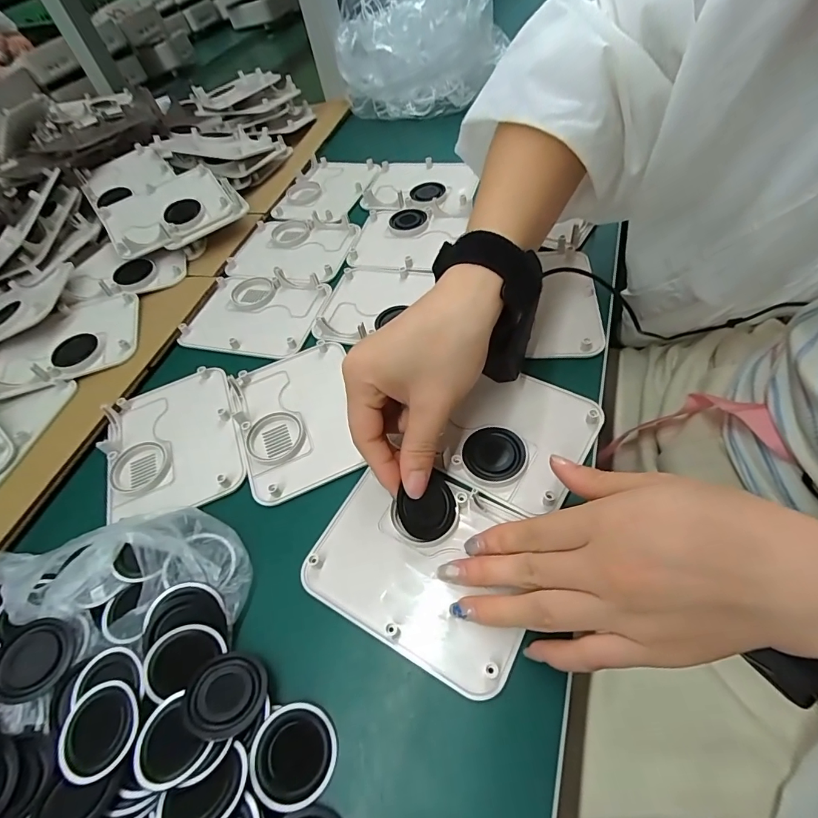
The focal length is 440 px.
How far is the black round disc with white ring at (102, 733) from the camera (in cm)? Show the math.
Endpoints: (131, 687), (65, 779)
Actual size ~ 5.5 cm
Apparent size = sqrt((131 - 65)**2 + (779 - 687)**2) = 113 px
Distance from the camera = focal length * actual size / apparent size = 440 * 5.5 / 113 = 21.4 cm
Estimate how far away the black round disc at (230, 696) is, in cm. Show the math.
Endpoints: (227, 653), (227, 739)
Actual size ~ 4.2 cm
Apparent size = 739 - 653 = 86 px
Distance from the camera = focal length * actual size / apparent size = 440 * 4.2 / 86 = 21.5 cm
